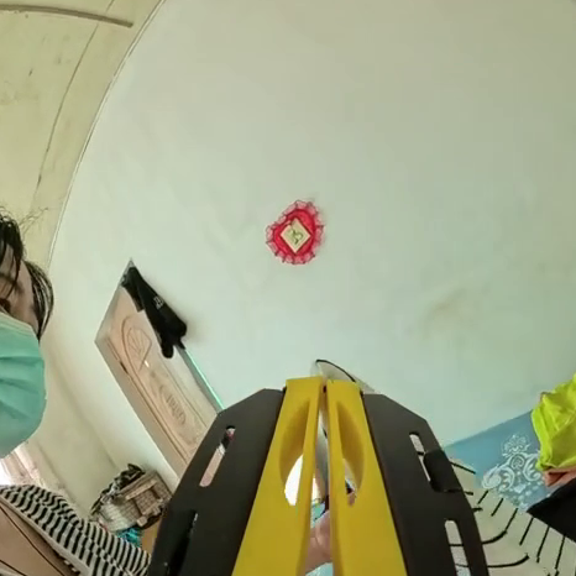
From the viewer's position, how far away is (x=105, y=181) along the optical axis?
2.756m

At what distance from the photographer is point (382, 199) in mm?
1584

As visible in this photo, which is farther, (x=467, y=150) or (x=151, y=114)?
(x=151, y=114)

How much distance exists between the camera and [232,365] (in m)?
2.287

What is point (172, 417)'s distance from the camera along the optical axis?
9.796 feet

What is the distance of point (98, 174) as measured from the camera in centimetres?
280.7

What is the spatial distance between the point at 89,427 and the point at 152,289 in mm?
2725

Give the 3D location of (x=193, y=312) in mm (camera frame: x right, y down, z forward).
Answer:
(-662, 147, 2413)

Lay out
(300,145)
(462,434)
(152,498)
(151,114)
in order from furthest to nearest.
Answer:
(152,498)
(151,114)
(300,145)
(462,434)

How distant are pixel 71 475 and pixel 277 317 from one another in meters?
3.609

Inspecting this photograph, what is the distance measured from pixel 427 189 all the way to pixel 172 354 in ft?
6.501

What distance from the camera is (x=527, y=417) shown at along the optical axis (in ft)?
3.978

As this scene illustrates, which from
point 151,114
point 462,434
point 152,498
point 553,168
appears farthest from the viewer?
point 152,498

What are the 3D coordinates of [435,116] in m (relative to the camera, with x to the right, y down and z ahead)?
(0.609, -0.783, 1.393)

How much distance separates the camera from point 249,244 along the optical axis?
2.044 metres

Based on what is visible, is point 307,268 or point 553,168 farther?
point 307,268

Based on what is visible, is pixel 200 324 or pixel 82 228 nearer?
pixel 200 324

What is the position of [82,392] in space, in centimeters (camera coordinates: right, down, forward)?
(-268.6, 116.9, 393.0)

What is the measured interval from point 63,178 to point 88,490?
3511 mm

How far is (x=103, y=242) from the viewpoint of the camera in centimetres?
293.1

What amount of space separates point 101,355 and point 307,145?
115.02 inches

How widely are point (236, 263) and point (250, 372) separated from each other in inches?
27.33

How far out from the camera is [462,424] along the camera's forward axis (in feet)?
4.745
